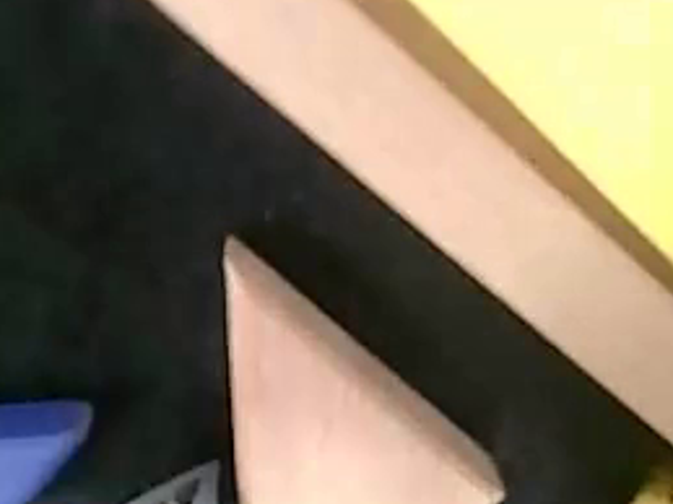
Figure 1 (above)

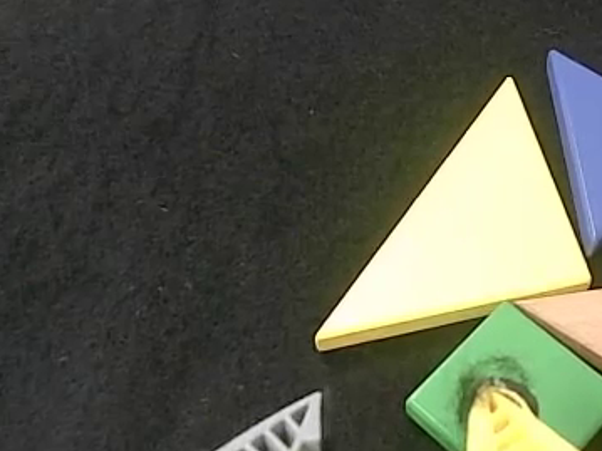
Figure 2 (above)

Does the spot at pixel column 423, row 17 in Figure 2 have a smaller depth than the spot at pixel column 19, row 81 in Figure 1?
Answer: No
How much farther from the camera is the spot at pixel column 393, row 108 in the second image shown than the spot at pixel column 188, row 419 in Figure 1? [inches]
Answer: 4.5 inches
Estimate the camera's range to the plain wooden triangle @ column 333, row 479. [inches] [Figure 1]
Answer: 4.1 inches
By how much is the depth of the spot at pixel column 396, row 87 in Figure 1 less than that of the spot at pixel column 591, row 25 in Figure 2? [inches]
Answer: 5.3 inches
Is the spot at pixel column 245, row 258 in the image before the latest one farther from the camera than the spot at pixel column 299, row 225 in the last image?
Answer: No
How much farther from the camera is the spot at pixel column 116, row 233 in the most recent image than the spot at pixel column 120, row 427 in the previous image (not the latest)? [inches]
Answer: 4.0 inches
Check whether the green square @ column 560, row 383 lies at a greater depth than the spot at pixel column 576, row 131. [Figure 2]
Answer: No
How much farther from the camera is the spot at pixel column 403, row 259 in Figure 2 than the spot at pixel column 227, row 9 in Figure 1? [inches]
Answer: 3.7 inches
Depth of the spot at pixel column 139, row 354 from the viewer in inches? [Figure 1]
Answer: 4.1 inches
